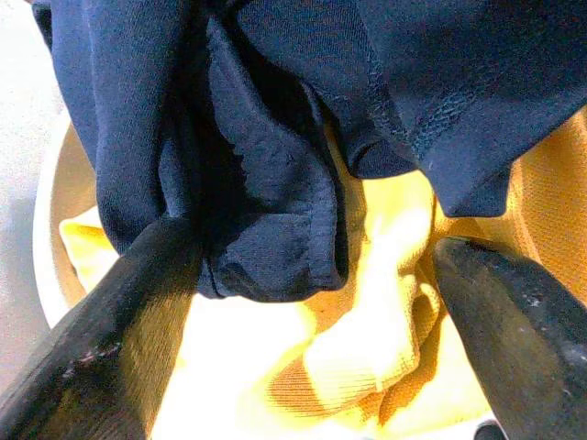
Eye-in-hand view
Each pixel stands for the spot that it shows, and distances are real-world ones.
Pixel (61, 157) and pixel (164, 72) sit about 20.8 centimetres from each other.
Pixel (456, 300) and pixel (547, 247) sit about 3.0 centimetres from each other.
From where the picture was taken, pixel (503, 54) is about 6.8 centimetres away.
